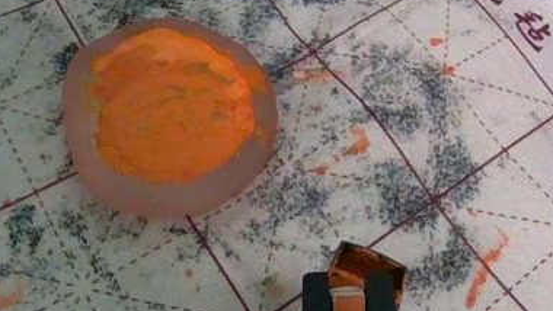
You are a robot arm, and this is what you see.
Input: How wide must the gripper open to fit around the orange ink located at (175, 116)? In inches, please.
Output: about 3 in
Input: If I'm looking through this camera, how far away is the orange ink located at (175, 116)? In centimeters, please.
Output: about 26 cm
